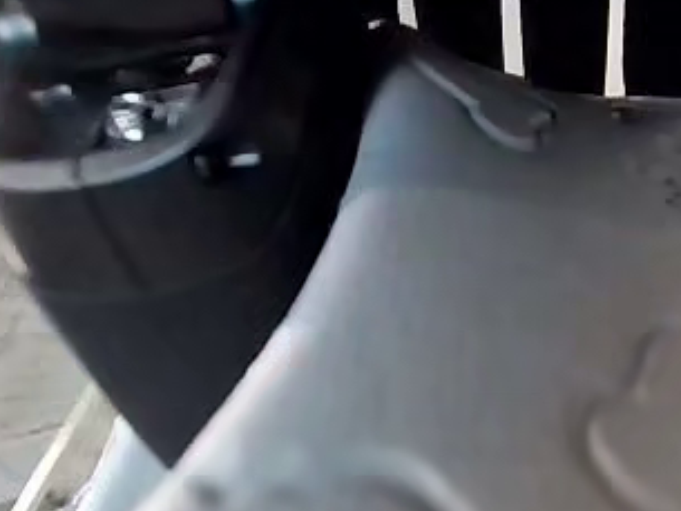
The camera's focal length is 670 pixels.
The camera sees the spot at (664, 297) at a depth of 6 centimetres.
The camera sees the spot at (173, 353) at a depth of 7 centimetres.
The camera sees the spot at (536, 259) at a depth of 6 centimetres.
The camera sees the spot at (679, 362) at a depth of 6 centimetres.
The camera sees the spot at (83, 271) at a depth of 6 centimetres.
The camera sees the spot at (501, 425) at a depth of 6 centimetres.
